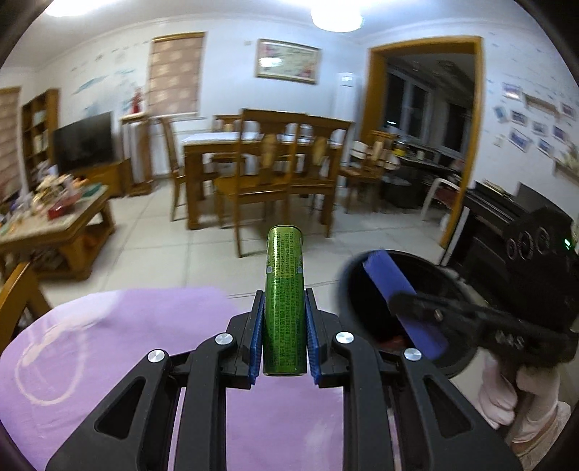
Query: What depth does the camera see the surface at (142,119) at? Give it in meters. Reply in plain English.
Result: From the lens, the surface at (142,119) is about 2.14 meters away.
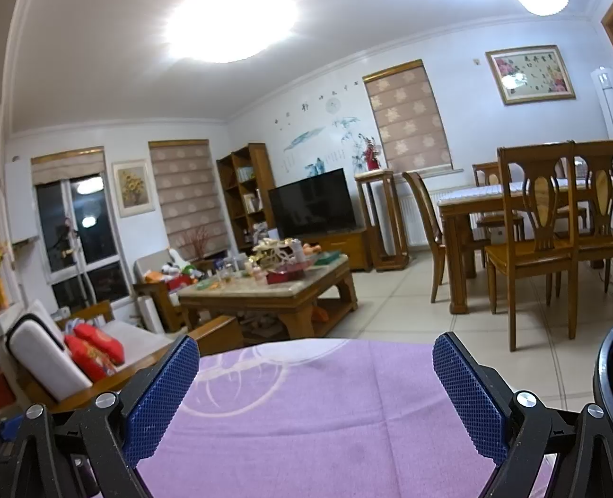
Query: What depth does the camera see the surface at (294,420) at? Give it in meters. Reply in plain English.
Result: From the lens, the surface at (294,420) is about 0.24 meters away.
